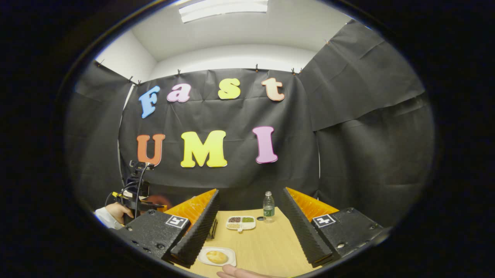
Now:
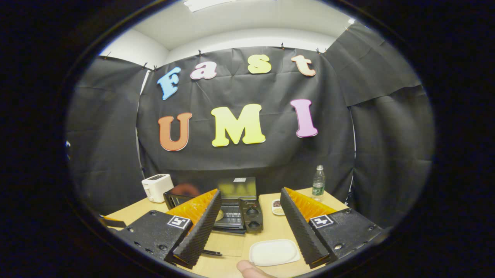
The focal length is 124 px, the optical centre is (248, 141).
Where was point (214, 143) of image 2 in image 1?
[182, 164]
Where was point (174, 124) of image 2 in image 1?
[150, 142]
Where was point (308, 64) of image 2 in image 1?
[278, 87]
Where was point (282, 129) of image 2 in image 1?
[243, 155]
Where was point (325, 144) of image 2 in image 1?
[287, 169]
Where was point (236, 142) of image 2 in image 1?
[201, 164]
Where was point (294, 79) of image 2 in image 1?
[261, 105]
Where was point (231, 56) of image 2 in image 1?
[205, 78]
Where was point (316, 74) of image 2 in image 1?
[284, 98]
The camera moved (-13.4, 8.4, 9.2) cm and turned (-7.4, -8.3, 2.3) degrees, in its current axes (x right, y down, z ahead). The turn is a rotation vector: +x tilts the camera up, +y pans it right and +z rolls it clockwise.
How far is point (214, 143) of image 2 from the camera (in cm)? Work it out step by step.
Match in image 1: (182, 164)
Lens distortion: too large to triangulate
Estimated depth ~ 81.2 cm
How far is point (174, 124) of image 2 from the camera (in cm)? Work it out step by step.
Match in image 1: (150, 142)
Lens distortion: too large to triangulate
Estimated depth ~ 79.2 cm
